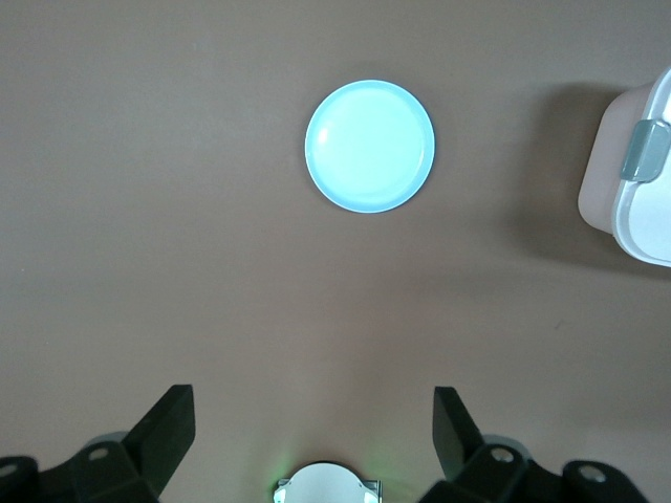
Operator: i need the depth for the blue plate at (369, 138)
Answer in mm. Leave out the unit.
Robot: 591
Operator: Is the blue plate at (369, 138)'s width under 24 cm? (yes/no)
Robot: yes
